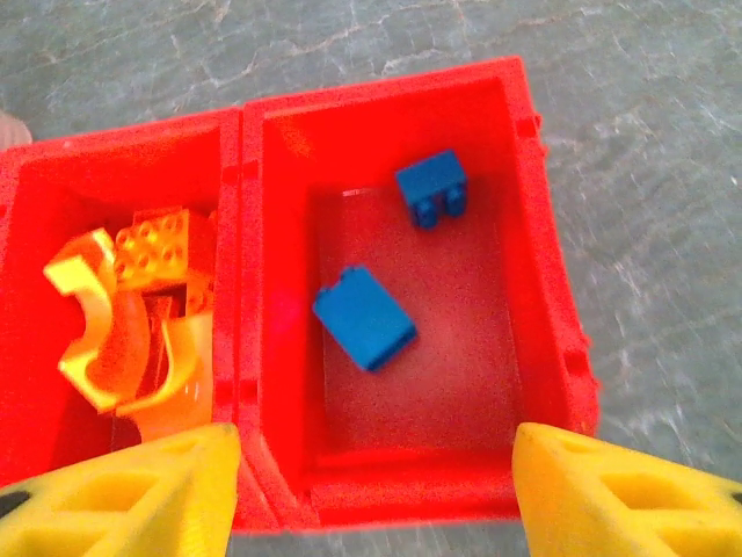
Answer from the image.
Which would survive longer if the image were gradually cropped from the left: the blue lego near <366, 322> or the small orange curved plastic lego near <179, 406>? The blue lego.
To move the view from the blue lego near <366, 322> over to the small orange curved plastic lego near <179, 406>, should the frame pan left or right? Left.
